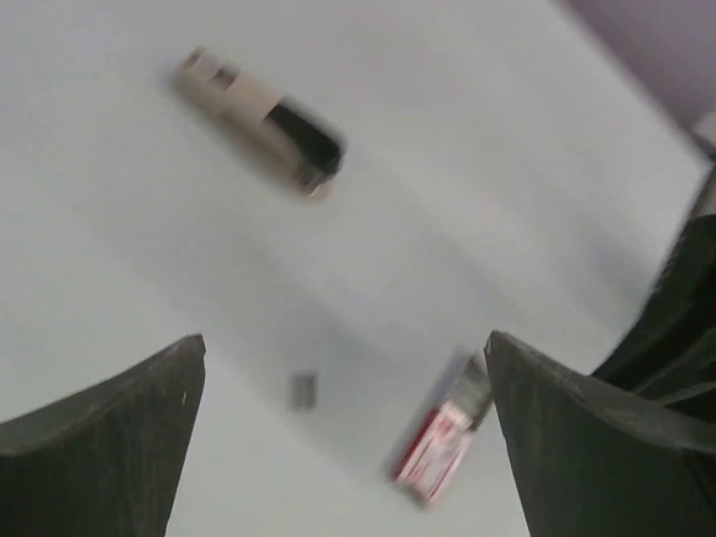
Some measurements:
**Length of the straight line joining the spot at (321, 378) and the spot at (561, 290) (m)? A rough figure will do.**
~0.26 m

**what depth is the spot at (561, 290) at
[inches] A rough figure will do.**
Close to 19 in.

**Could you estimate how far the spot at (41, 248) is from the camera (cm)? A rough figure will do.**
About 32 cm.

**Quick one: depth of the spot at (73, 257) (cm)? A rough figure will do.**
About 33 cm.

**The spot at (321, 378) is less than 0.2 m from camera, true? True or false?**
False.

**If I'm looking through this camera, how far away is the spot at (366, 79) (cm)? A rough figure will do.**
Its depth is about 46 cm.

